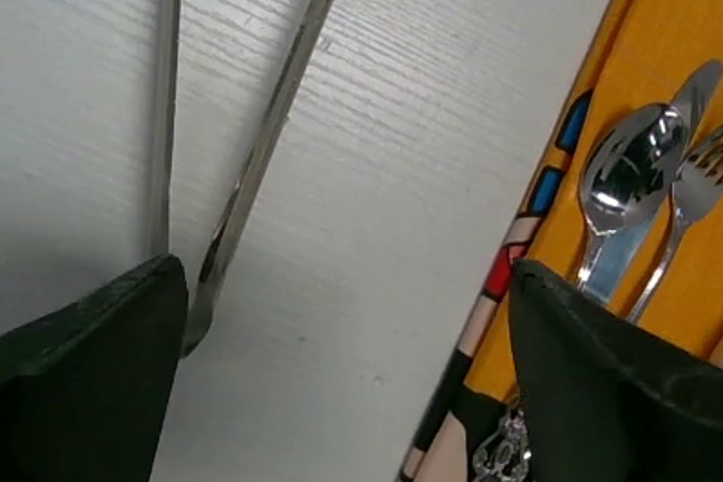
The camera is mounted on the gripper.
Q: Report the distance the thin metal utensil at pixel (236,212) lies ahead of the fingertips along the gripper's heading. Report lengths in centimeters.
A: 6.4 cm.
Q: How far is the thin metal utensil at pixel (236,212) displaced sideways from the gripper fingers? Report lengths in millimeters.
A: Left 40 mm.
